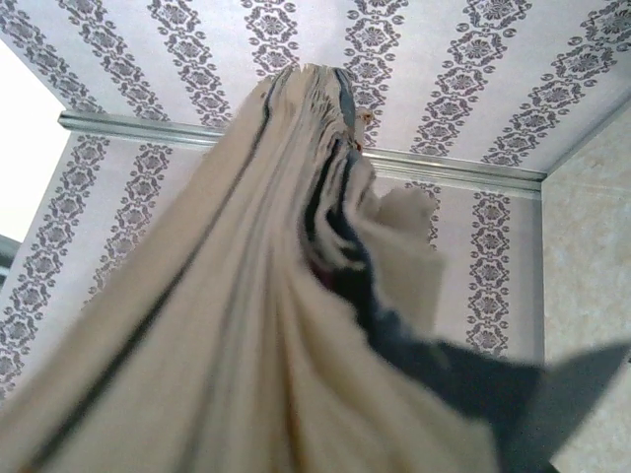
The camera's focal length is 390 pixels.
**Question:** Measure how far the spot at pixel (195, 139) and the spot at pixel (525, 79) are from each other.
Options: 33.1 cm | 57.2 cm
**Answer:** 57.2 cm

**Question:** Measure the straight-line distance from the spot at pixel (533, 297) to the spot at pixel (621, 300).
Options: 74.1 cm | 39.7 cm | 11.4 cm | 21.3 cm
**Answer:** 21.3 cm

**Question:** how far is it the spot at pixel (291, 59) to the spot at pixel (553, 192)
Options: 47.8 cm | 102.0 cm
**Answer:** 47.8 cm

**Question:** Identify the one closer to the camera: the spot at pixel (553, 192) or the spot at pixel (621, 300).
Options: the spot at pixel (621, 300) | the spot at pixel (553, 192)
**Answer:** the spot at pixel (621, 300)

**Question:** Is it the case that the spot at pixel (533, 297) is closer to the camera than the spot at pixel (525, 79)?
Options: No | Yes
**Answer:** No

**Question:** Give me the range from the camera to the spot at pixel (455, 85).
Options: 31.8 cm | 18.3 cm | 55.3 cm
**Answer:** 55.3 cm

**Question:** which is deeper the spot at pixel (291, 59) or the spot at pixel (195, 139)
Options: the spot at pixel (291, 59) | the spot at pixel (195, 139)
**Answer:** the spot at pixel (195, 139)

